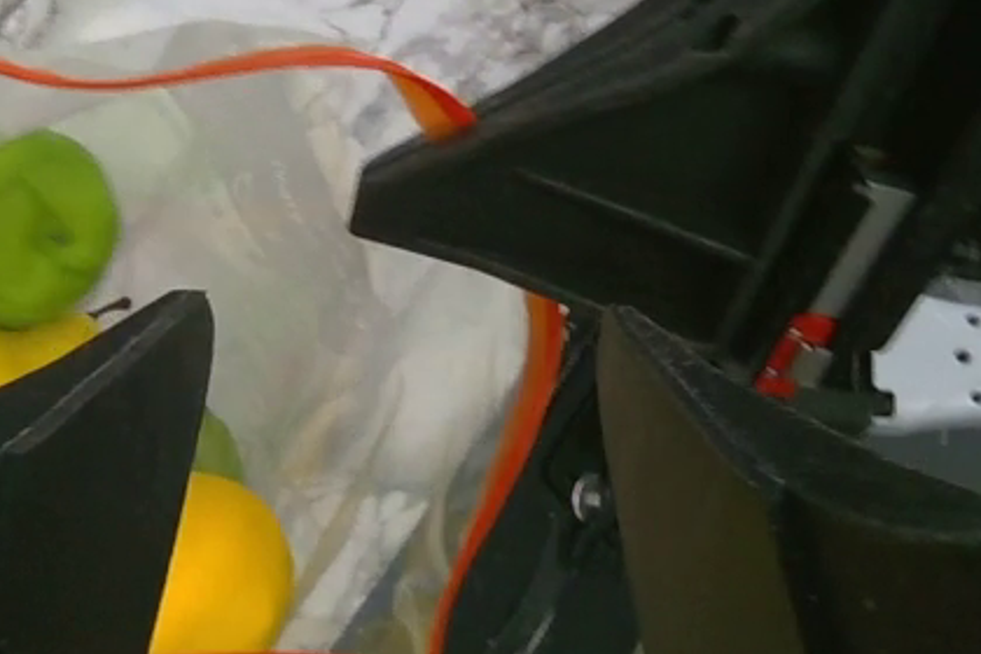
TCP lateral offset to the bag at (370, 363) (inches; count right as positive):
-1.0
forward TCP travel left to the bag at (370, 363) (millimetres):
154
